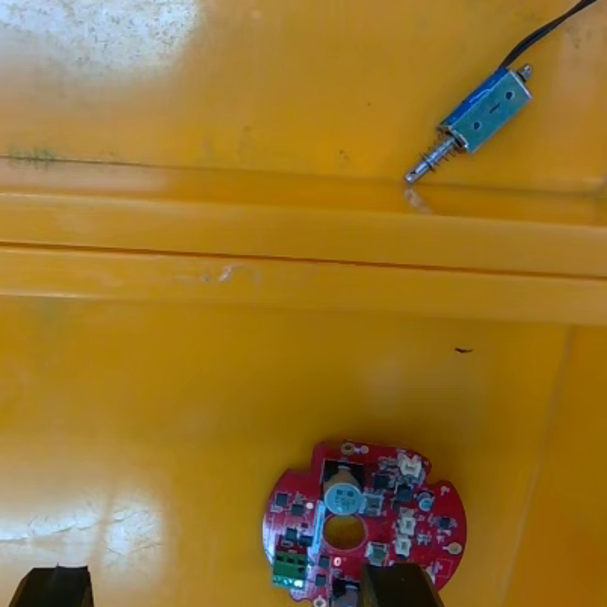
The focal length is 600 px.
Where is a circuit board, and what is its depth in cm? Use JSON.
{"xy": [319, 535], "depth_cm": 26.0}
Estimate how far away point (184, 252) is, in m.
0.17
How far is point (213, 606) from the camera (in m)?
0.29
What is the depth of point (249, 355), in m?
0.25
